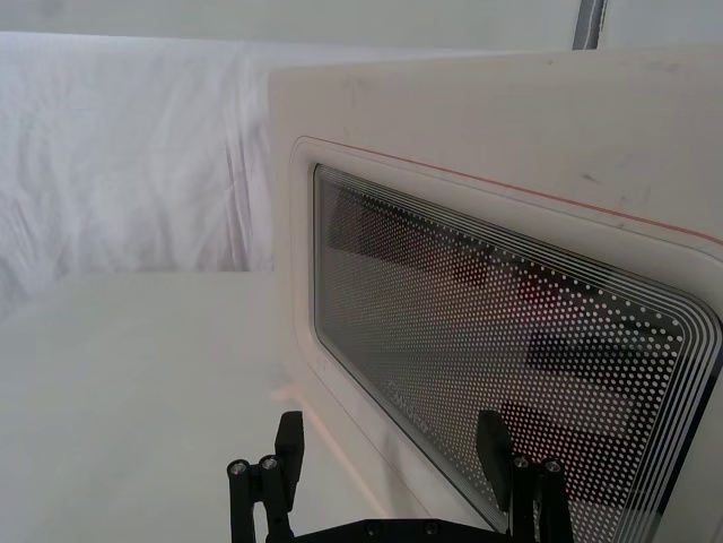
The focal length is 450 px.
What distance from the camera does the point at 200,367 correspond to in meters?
0.423

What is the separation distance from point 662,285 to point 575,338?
0.033 m

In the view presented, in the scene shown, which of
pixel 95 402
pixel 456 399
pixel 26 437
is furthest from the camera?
pixel 95 402

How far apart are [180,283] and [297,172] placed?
14.76 inches

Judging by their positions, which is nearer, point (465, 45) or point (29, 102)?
point (29, 102)

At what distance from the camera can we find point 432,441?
22.4 centimetres

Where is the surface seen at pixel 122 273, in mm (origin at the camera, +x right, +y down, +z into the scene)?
(-342, 1, 629)

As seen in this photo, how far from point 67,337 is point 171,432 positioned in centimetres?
21.2

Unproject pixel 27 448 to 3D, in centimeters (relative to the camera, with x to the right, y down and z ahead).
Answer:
(-24.9, 13.0, 32.7)

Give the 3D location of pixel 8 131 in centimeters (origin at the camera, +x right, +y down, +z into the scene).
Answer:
(-48.7, -19.3, 60.7)

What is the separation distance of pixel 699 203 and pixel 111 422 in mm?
400

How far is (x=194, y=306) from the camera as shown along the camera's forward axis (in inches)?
21.17

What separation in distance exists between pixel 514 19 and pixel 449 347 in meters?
0.848

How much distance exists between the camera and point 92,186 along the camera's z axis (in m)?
0.642

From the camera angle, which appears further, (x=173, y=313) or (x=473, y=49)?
(x=473, y=49)

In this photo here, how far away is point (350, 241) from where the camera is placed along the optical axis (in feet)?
0.844

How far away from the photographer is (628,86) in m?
0.109

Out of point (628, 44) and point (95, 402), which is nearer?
point (95, 402)

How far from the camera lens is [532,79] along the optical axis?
0.132 m

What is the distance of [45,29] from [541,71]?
3.036 ft

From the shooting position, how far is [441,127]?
0.170 m

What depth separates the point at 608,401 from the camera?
0.455ft

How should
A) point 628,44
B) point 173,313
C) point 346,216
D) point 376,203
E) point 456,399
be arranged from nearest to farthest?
point 456,399, point 376,203, point 346,216, point 173,313, point 628,44
